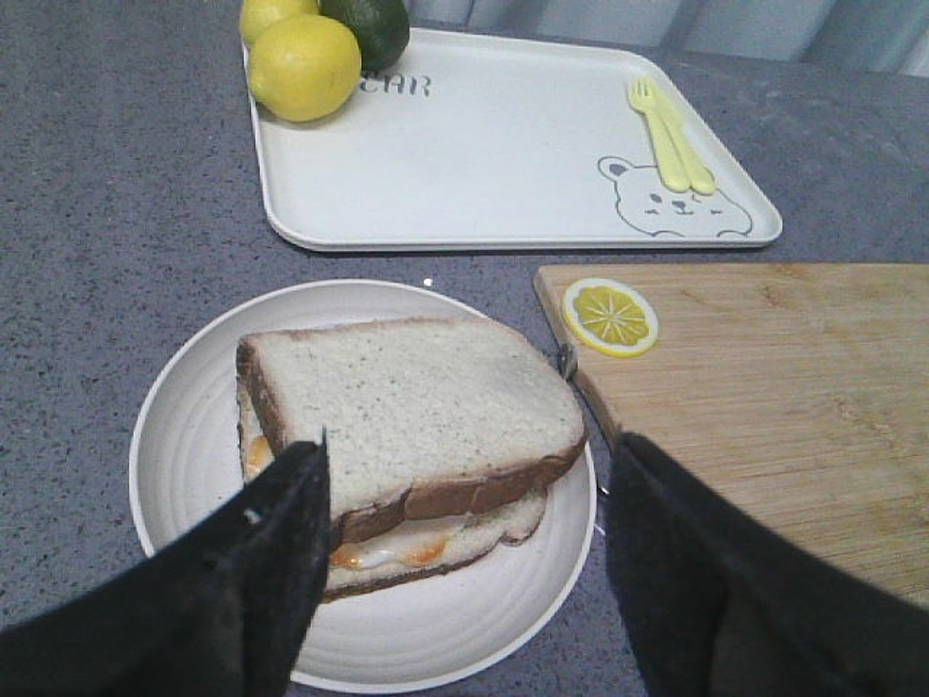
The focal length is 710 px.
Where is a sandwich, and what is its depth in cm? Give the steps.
Location: (450, 424)
Opposite edges: (243, 470), (585, 438)
Size in pixels = √((585 - 243)² + (470 - 438)²) = 343 px
True size ≈ 14.6 cm
Distance = focal length × true size / size in pixels = 710 × 14.6 / 343 = 30.2 cm
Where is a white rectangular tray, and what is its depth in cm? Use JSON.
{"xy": [488, 141], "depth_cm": 54.0}
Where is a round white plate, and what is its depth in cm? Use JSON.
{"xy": [417, 635], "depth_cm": 28.0}
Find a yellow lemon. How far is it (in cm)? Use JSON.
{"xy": [253, 28], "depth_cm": 50.2}
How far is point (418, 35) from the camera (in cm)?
61.4
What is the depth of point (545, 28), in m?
0.740
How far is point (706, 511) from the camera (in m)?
0.088
